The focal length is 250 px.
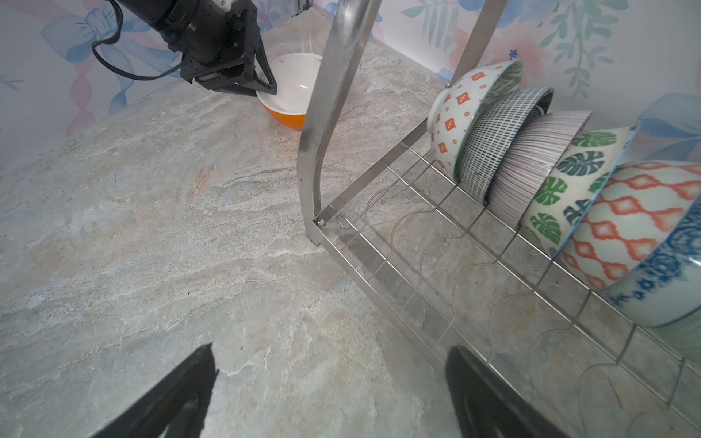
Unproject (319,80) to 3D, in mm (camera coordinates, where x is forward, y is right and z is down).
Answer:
(148, -7, -79)

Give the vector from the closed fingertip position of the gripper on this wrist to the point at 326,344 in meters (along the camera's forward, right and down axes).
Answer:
(0.154, -0.004, 0.068)

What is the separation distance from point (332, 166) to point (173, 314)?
0.248 m

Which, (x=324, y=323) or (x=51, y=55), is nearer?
(x=324, y=323)

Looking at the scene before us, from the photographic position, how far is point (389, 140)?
1.203ft

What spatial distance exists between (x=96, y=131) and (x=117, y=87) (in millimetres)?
111

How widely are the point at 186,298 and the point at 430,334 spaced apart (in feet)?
0.858

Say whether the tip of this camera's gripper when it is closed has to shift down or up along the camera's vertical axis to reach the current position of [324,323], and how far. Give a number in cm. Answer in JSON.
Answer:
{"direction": "down", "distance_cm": 5.2}

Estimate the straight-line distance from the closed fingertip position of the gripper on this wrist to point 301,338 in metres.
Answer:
0.171

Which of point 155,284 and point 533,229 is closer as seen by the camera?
point 533,229

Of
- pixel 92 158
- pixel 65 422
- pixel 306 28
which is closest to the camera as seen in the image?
pixel 65 422

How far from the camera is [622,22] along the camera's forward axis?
283 mm

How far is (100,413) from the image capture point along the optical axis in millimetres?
222

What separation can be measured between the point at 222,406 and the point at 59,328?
192mm

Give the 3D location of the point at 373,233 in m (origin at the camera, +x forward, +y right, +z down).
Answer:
(0.301, 0.052, 0.017)

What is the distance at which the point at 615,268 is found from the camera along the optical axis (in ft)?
0.630

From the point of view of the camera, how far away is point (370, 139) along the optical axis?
1.205 ft

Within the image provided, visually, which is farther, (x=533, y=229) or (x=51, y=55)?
(x=51, y=55)

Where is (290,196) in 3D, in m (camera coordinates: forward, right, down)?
(0.324, -0.054, -0.028)

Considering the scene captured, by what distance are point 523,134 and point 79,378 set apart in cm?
46.7

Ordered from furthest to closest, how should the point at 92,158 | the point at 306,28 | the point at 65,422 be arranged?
the point at 306,28
the point at 92,158
the point at 65,422

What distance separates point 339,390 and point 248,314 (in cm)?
11.5

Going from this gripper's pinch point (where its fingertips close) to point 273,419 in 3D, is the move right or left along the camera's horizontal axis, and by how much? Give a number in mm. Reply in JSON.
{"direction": "left", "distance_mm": 50}

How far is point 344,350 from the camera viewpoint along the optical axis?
24.6cm

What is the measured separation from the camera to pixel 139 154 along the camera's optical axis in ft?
1.155

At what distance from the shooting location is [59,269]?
279mm

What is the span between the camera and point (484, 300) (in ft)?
0.878
